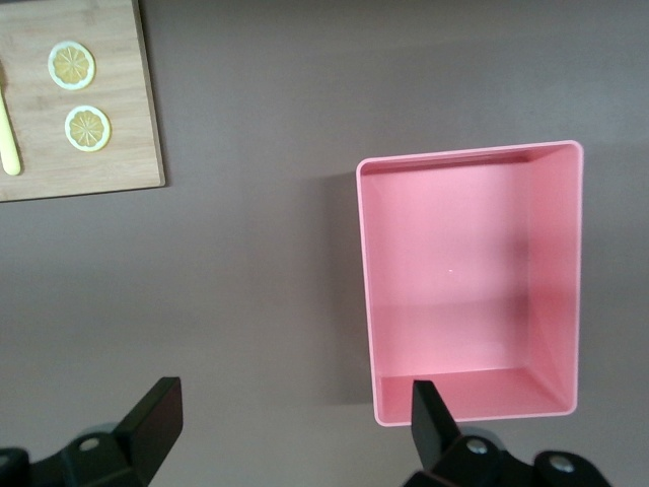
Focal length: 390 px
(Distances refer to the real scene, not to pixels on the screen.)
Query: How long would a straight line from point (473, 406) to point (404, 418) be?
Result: A string stretched from point (473, 406) to point (404, 418) would measure 8.9 centimeters.
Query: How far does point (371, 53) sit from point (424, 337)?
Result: The 3D distance between point (424, 337) and point (371, 53) comes to 38.8 centimeters.
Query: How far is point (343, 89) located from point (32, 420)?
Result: The 3D distance between point (343, 89) and point (32, 420) comes to 68.4 centimeters.
